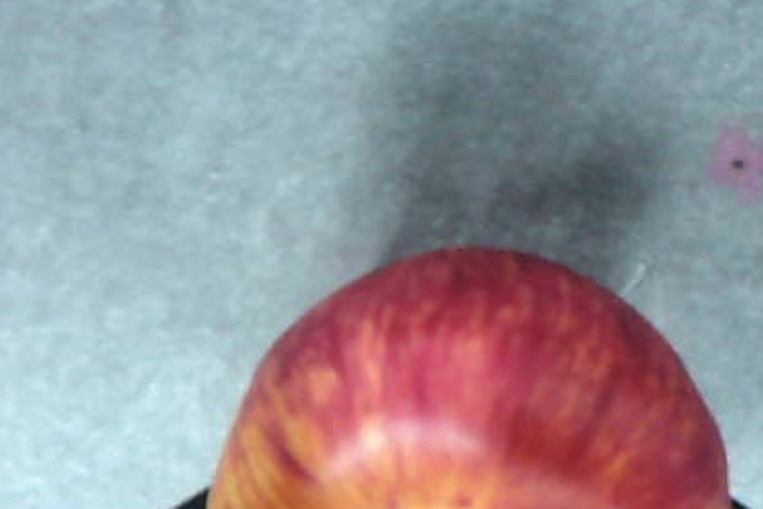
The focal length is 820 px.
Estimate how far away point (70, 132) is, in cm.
15.2
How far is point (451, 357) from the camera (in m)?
0.09
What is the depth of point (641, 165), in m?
0.15
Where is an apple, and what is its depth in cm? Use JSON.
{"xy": [471, 495], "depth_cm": 8.8}
